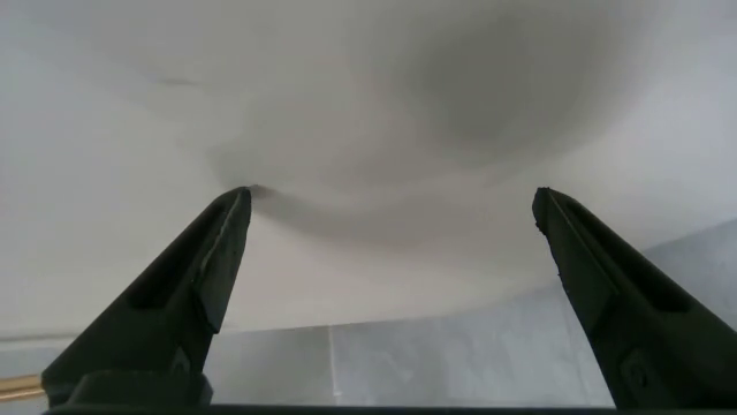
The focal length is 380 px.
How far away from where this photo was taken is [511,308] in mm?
656

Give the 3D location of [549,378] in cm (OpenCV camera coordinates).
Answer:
(29.4, 27.8, 60.4)

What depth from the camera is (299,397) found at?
81.2cm

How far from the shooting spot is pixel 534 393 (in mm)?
617

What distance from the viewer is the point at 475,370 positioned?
2.277 feet

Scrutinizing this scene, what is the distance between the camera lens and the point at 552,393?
599mm

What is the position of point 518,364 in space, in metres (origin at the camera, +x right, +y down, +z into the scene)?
(0.258, 0.271, 0.640)

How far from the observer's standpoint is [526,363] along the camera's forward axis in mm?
631

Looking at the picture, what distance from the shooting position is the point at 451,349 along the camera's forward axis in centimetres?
73.0

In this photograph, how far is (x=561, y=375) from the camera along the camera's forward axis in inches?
23.36

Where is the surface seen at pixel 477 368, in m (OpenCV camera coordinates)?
(0.202, 0.298, 0.691)

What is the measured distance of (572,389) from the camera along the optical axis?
22.81 inches
